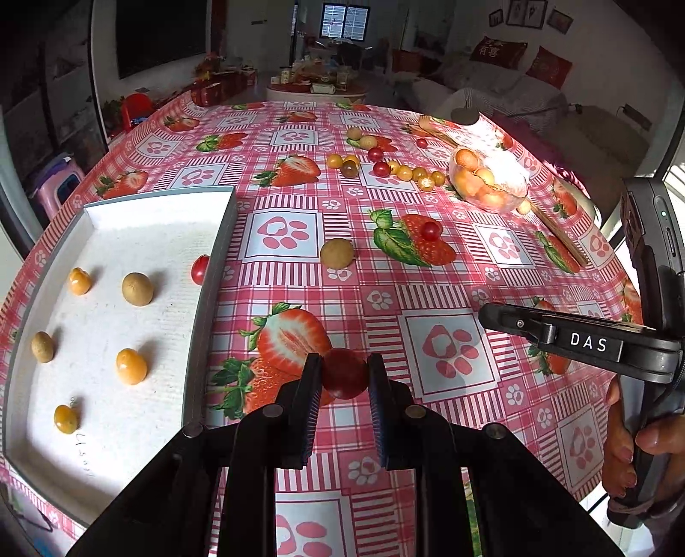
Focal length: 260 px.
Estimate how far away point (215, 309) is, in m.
0.178
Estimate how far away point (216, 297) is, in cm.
18.2
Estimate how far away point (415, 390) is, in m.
0.166
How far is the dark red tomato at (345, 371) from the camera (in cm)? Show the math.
Real size ≈ 2.3 cm
Opposite edges: (345, 348), (345, 399)
Size in pixels = 399 - 348 = 51 px
Depth = focal length * real size / size in pixels = 260 * 2.3 / 51 = 11.7 cm
